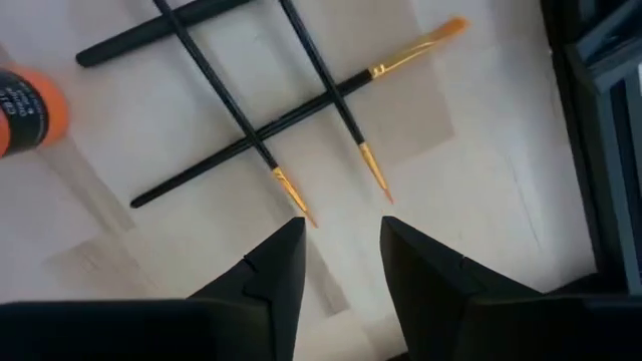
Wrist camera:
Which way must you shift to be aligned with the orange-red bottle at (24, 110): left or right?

left

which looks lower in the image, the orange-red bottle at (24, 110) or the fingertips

the fingertips

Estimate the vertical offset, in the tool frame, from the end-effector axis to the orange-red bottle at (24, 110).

0.037 metres up

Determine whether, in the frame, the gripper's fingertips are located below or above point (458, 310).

above

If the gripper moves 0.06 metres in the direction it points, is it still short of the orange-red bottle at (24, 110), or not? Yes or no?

no

